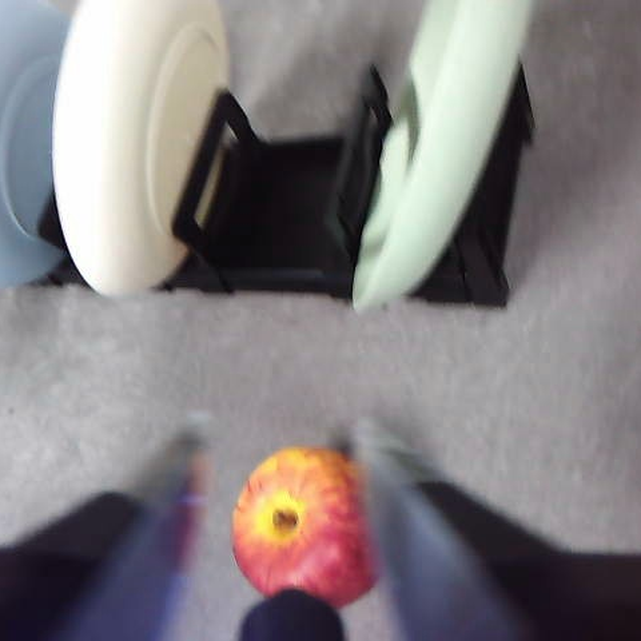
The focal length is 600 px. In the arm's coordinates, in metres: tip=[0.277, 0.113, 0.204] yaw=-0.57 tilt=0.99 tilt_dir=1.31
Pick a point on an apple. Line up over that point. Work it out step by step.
Apple: at (302, 522)
Going straight down, the gripper lands at: (453, 569)
Offset right in the picture ≈ -0.050 m
Offset up in the picture ≈ 0.013 m
Picture right, in the arm's axes = (cos(yaw), sin(yaw)) = (cos(-0.57), sin(-0.57)) = (0.842, -0.540)
Picture up, in the arm's axes = (-sin(yaw), cos(yaw)) = (0.540, 0.842)
Move = offset right * picture right + offset up * picture up = -0.050 * (0.842, -0.540) + 0.013 * (0.540, 0.842) = (-0.035, 0.038) m
Goal = tip + move = (0.277, 0.113) + (-0.035, 0.038) = (0.242, 0.151) m
Distance to move = sqrt((-0.035)^2 + 0.038^2) = 0.052 m
Lined up to begin with (within 0.02 m)? 0.052 >= 0.02, so no
